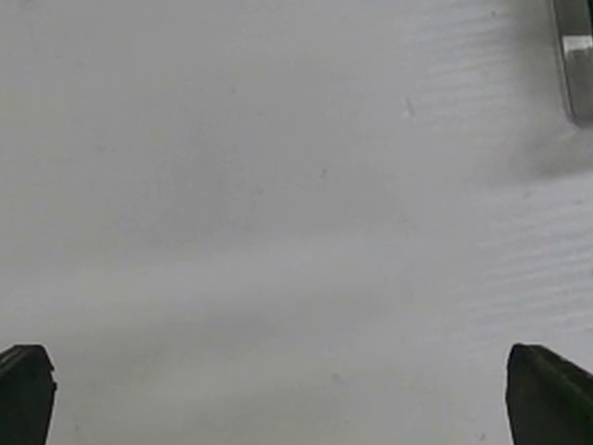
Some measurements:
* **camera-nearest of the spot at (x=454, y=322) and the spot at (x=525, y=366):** The spot at (x=525, y=366).
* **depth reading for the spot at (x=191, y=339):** 28 centimeters.
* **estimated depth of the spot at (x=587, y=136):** 26 centimeters.
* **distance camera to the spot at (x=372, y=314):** 27 centimeters.
